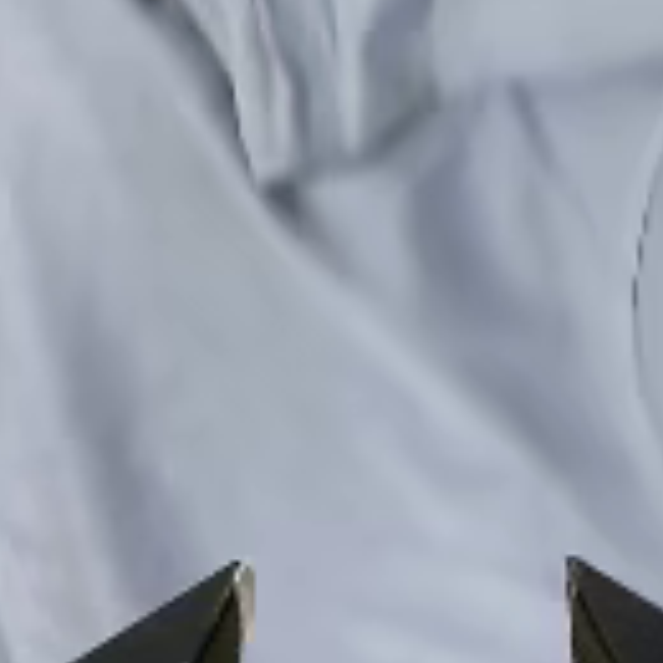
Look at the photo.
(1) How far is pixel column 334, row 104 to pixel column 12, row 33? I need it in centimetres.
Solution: 14
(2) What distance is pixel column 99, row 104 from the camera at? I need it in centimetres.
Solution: 41
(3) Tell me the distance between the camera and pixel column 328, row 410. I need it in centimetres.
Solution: 37
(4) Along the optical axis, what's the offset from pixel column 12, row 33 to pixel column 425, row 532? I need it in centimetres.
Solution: -7
